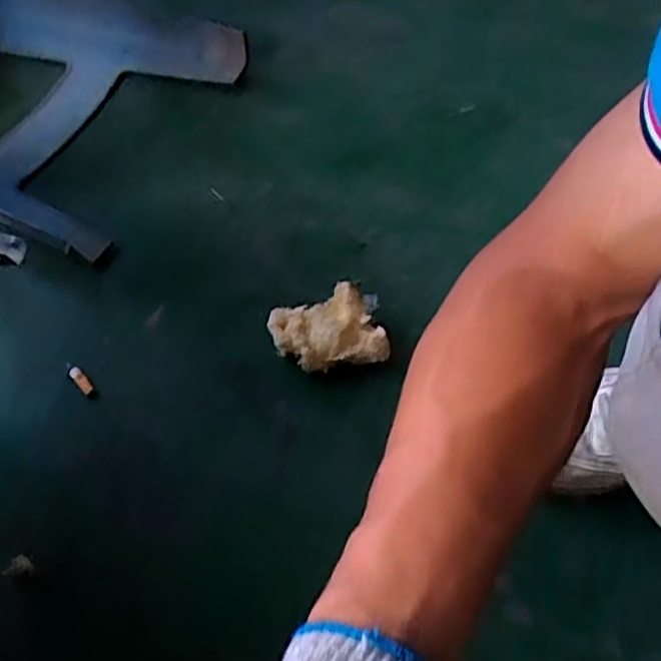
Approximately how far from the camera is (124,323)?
67.7 cm

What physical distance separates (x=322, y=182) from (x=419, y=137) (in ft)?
1.24

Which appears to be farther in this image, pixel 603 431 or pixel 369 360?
pixel 369 360

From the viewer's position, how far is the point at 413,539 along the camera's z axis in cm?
27.5

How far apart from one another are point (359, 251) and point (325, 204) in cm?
7.6

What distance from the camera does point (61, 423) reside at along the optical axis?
61.2cm

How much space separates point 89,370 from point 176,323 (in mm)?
99

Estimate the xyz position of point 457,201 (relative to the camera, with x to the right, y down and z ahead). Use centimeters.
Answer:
(15.1, -15.3, 79.3)

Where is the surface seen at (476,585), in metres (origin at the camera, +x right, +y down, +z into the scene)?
(0.061, 0.107, 0.279)

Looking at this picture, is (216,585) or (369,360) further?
(369,360)

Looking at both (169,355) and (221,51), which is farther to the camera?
(221,51)

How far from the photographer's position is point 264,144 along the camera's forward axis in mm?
817

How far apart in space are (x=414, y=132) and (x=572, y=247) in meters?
0.85

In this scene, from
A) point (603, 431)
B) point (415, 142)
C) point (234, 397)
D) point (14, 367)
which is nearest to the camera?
point (603, 431)

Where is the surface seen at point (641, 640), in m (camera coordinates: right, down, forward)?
(0.233, 0.232, 0.499)

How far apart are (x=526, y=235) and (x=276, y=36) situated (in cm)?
95.8

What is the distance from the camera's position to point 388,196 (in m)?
0.80

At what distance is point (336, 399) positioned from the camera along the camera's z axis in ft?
2.02

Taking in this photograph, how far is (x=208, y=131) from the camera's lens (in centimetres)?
81.1

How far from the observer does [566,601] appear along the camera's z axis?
1.662 feet

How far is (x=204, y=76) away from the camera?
0.98 meters

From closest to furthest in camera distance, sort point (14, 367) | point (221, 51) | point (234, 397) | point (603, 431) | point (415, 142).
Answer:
point (603, 431), point (234, 397), point (14, 367), point (221, 51), point (415, 142)

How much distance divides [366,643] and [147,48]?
0.96m
